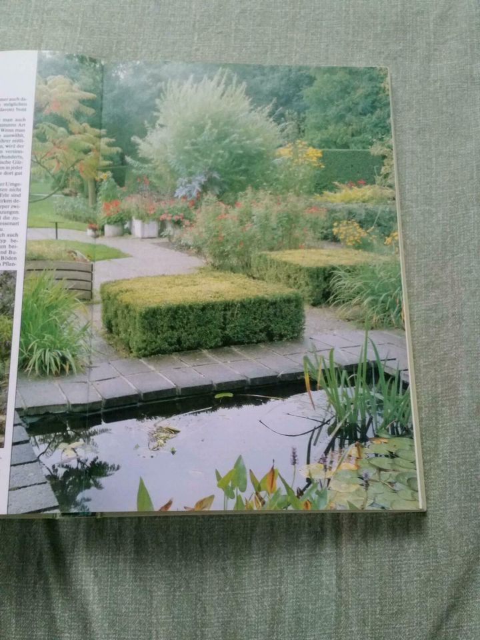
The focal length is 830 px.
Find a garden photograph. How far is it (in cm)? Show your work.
Position in the image: (213, 293)
Endpoints: (200, 63), (223, 509)
Apparent size = √((223 - 200)² + (509 - 63)²) = 447 px
Physical size ≈ 27.5 cm
Depth = focal length · physical size / apparent size = 830 · 27.5 / 447 = 51.1 cm
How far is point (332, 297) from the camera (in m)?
0.516
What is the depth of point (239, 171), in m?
0.525
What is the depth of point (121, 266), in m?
0.510
